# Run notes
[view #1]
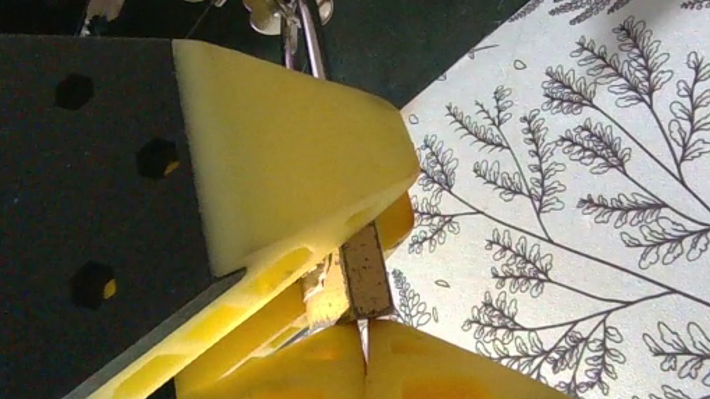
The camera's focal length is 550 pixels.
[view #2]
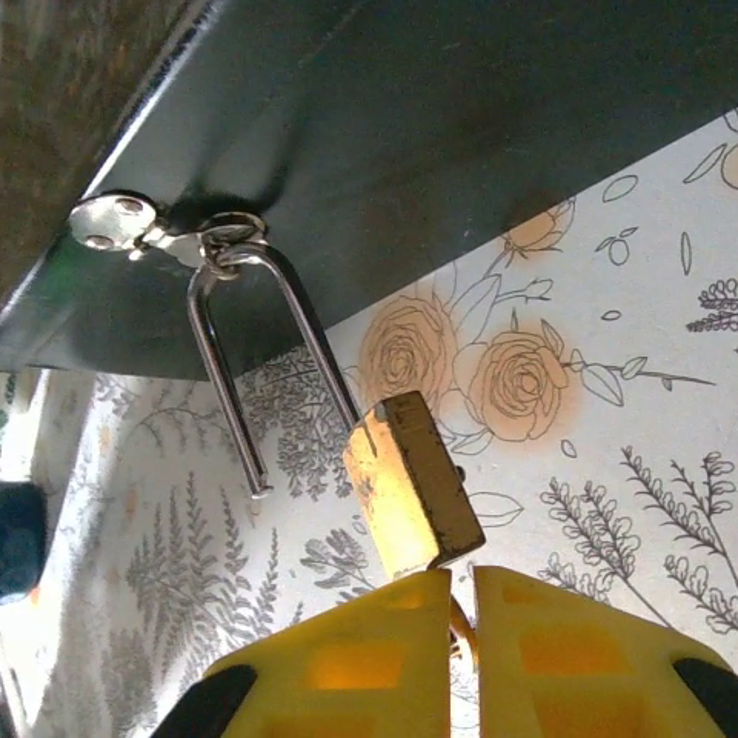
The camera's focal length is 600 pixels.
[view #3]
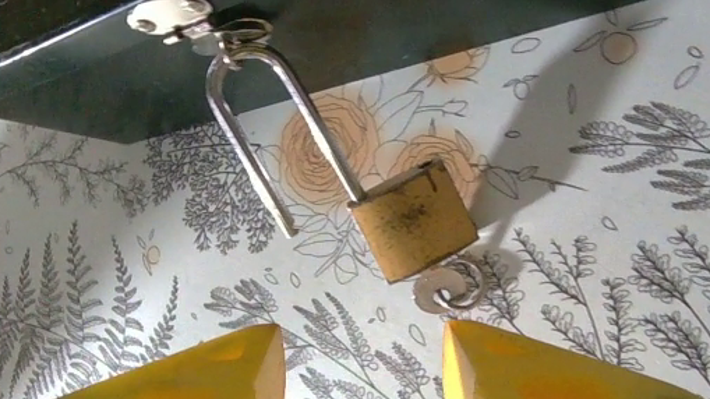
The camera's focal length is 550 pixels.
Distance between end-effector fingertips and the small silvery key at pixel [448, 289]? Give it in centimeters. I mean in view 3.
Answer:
The small silvery key at pixel [448, 289] lies roughly 7.5 cm from the fingertips.
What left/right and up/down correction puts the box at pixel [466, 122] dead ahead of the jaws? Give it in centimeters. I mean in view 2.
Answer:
Depth aside, aligning with the box at pixel [466, 122] needs a move of 0.1 cm right and 6.6 cm up.
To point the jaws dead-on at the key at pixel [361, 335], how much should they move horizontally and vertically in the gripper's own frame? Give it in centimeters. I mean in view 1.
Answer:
The end effector points straight at the key at pixel [361, 335] after shifting 0.0 cm left and 0.9 cm up.
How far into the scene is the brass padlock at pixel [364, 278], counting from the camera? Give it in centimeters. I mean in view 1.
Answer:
The picture puts the brass padlock at pixel [364, 278] at a depth of 8.7 cm.
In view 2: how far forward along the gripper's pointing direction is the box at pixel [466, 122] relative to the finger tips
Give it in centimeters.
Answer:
The approach depth from the fingertips to the box at pixel [466, 122] is about 4.4 cm.
